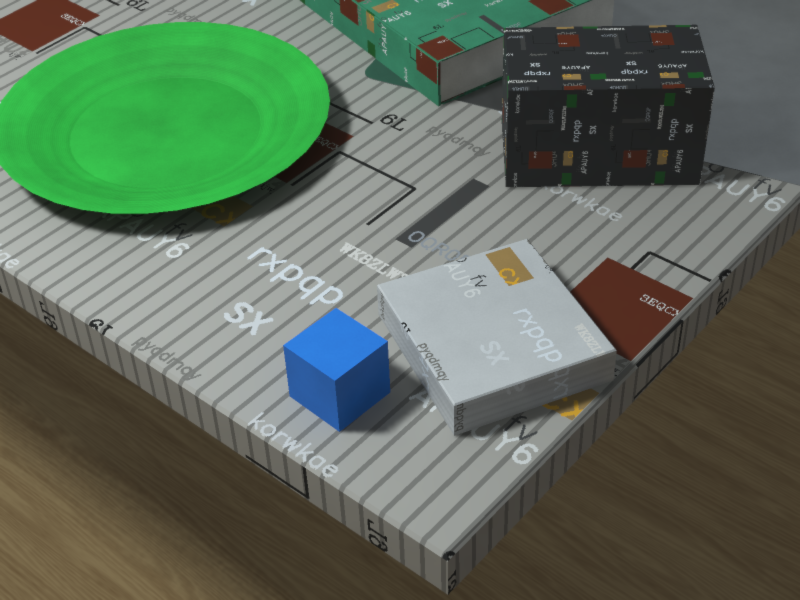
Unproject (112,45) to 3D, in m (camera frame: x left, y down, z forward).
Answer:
(0.196, -0.173, 0.902)

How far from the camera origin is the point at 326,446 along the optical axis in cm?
65.0

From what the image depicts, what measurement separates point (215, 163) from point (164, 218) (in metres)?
0.06

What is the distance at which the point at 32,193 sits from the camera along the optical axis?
810 mm

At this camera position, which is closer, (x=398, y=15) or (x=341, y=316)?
(x=341, y=316)

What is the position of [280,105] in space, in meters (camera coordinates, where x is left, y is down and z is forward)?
(0.077, -0.126, 0.855)

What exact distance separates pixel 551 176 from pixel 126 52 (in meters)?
0.31

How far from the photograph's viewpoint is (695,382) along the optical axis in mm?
1610

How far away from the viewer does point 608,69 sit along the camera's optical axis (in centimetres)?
76.3

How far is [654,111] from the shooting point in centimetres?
75.9

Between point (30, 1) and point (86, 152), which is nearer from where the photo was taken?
point (86, 152)

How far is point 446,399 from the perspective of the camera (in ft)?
2.12

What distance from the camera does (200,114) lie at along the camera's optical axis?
0.86m

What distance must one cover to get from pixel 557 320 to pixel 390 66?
289mm

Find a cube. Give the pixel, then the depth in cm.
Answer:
(337,369), 63.8 cm

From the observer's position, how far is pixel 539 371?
0.65 meters

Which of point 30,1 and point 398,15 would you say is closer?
point 398,15

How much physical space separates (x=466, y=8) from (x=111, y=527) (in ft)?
2.70
